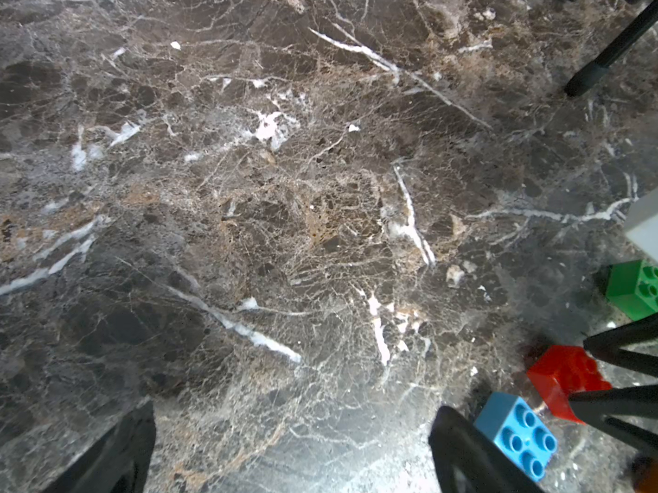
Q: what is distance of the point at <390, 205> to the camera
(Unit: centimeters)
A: 23.0 centimeters
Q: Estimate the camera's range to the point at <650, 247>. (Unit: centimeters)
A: 15.7 centimeters
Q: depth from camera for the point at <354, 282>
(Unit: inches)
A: 8.0 inches
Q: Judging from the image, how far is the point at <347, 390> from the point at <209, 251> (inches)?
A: 4.4 inches
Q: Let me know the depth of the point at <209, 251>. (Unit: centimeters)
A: 17.7 centimeters
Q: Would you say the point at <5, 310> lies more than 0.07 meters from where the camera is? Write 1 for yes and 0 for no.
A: 1
